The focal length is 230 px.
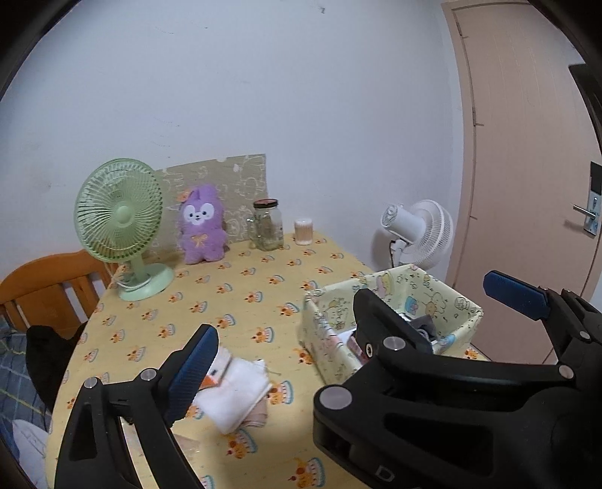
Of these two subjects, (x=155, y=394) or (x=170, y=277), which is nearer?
(x=155, y=394)

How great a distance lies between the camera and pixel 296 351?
1.080 ft

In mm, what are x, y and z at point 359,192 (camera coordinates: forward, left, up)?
(849, -217, 273)

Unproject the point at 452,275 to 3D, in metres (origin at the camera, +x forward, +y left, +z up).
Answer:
(1.211, -0.912, -0.075)

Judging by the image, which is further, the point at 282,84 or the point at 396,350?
the point at 282,84

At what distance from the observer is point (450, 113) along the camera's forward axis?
844 mm

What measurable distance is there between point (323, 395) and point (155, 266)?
0.657 metres

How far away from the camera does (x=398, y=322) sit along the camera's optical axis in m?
0.077

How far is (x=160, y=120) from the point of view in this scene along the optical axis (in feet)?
1.619

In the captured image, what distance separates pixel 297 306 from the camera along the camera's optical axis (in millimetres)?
430

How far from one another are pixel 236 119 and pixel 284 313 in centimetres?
58.3

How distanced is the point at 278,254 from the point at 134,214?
39.2cm

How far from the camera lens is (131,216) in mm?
357

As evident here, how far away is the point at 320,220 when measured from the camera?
834mm

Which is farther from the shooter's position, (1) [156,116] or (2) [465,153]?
(2) [465,153]

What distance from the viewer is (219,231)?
62.0cm

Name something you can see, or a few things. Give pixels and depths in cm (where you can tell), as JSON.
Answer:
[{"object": "door", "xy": [526, 150]}, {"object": "white folded cloth", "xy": [237, 391], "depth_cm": 22.9}]

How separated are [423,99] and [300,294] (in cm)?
104.1
